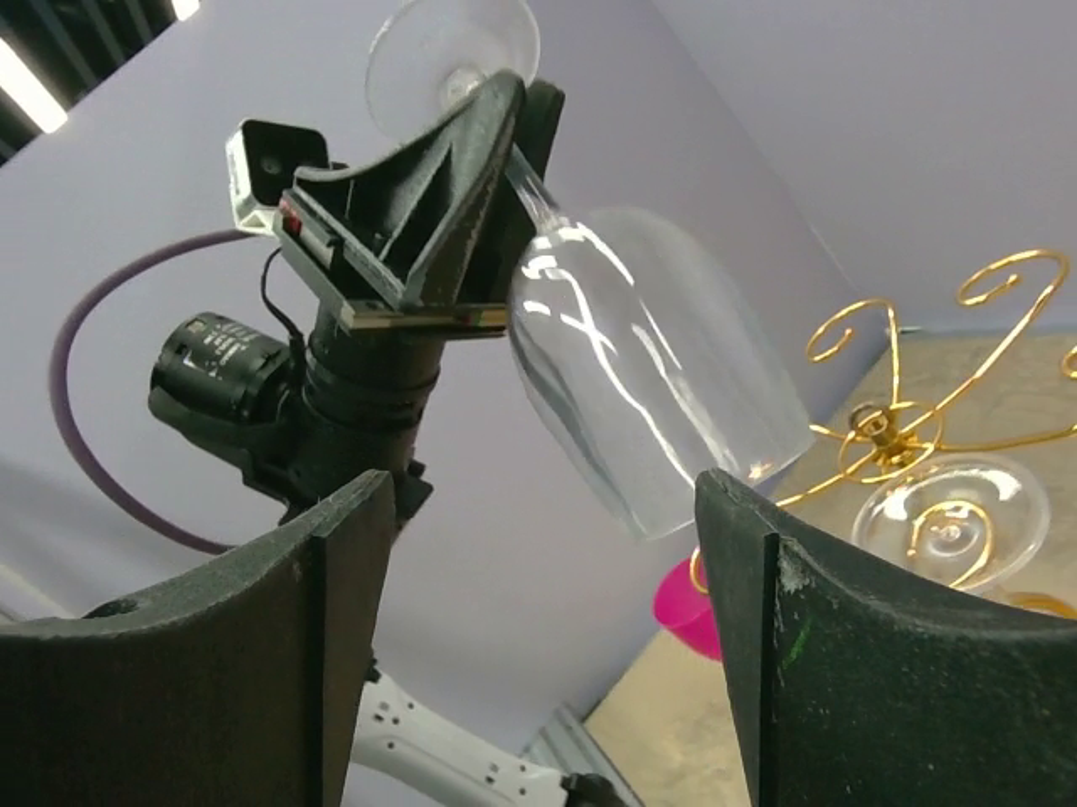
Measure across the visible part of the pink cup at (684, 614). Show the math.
Physical size: about 8.3 cm
Endpoints: (666, 576), (703, 655)
Size in the image = sqrt((703 - 666)^2 + (655 - 576)^2) = 87 px
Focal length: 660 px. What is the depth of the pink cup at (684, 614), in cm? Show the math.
Depth = focal length * physical size / size in the image = 660 * 8.3 / 87 = 63.0 cm
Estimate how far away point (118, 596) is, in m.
0.75
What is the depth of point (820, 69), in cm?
76.4
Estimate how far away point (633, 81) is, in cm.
87.0
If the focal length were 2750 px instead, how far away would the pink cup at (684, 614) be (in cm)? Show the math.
Depth = focal length * physical size / size in the image = 2750 * 8.3 / 87 = 262.4 cm
